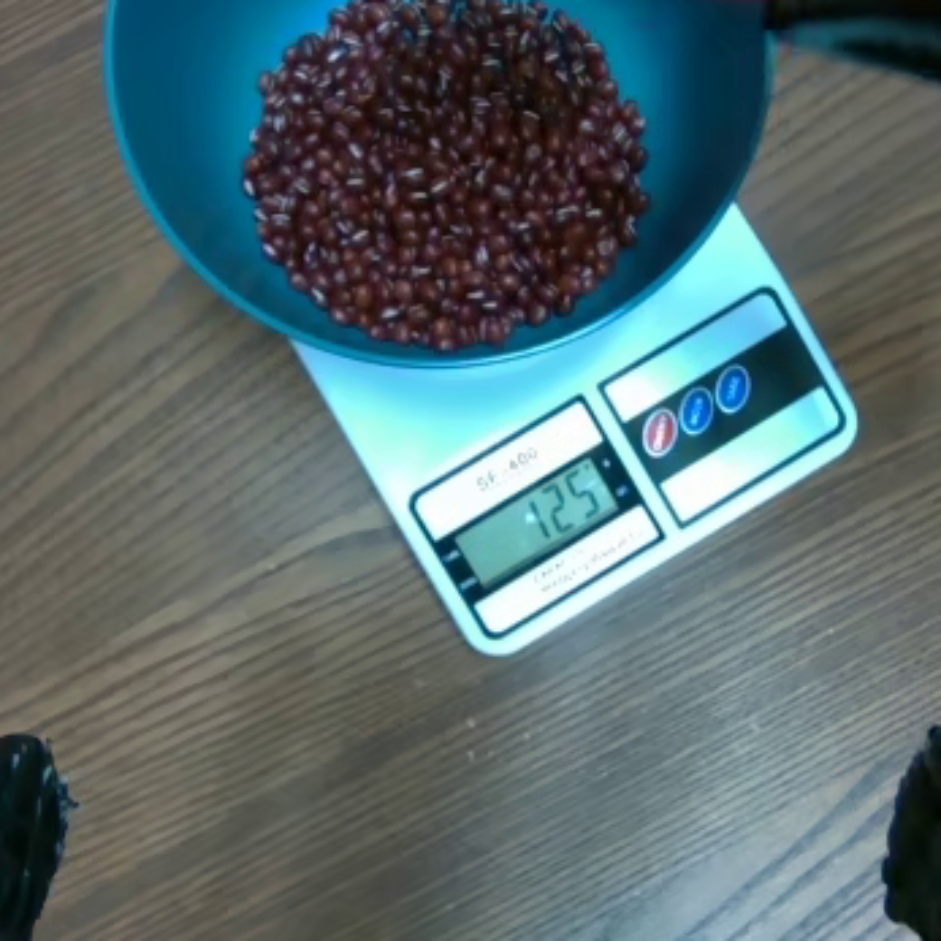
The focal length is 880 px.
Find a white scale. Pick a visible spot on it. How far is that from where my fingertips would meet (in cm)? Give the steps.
Where the fingertips would meet: pixel (483, 789), depth ≈ 9.5 cm
White scale: pixel (570, 459), depth ≈ 29.2 cm
Ahead = object depth - fingertip depth = 29.2 - 9.5 = 19.7 cm
Right of the fingertips ≈ 2.7 cm
Down from the fingertips ≈ -4.0 cm
Straight-line distance = √(ahead² + right² + down²) = √(19.7² + 2.7² + (-4.0)²) = 20.3 cm
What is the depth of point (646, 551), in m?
0.294
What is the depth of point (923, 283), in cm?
31.7
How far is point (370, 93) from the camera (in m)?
0.269
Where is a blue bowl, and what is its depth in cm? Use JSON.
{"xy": [196, 36], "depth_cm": 24.7}
